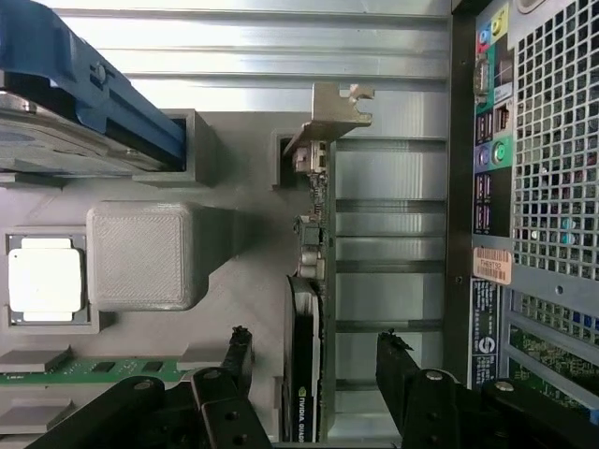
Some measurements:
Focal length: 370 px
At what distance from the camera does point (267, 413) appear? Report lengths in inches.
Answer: 9.4
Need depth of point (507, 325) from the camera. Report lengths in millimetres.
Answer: 223
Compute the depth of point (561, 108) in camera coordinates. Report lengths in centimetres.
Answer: 15.5
